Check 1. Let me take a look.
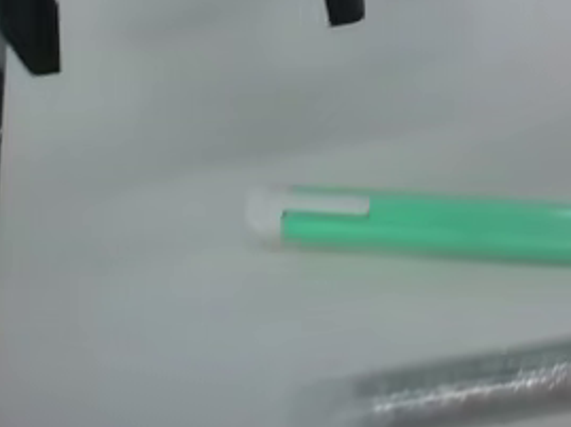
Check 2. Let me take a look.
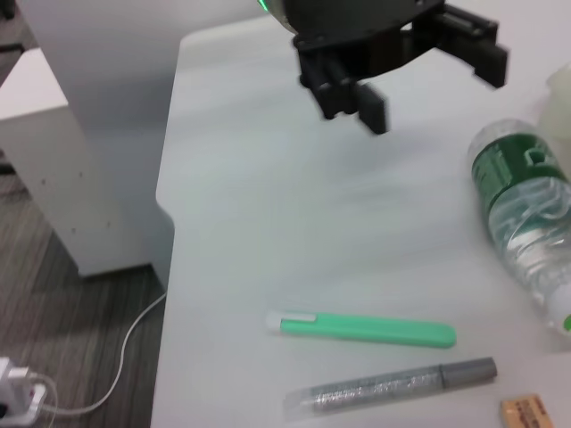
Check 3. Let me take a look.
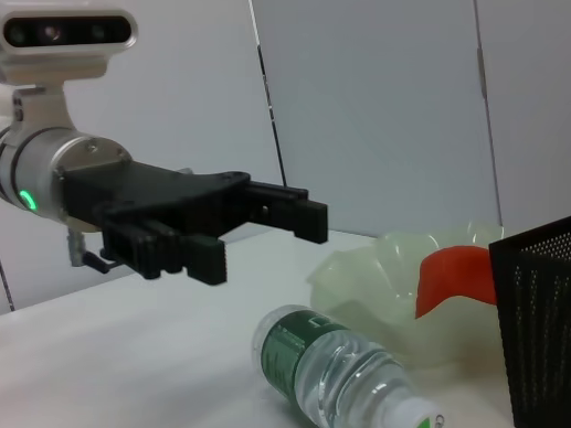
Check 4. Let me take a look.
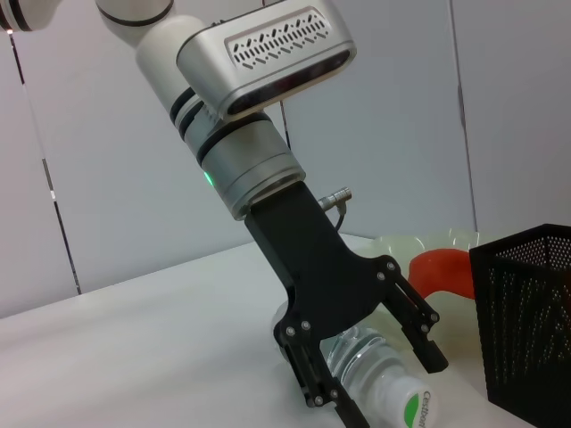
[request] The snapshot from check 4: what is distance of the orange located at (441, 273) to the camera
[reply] About 18.4 inches.
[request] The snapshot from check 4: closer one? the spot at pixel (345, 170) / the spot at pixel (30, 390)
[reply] The spot at pixel (30, 390).
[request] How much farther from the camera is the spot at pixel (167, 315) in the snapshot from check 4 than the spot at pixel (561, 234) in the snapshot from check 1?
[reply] 13.1 inches.
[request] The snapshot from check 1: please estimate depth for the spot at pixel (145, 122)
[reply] About 15.8 inches.
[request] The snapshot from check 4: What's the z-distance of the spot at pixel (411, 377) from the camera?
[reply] About 13.3 inches.
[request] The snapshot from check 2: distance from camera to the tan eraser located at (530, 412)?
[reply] About 11.8 inches.
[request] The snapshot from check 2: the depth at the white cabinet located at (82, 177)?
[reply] About 54.2 inches.
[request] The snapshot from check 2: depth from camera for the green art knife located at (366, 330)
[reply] About 14.3 inches.
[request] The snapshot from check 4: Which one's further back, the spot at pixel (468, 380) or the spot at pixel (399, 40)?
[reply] The spot at pixel (399, 40).
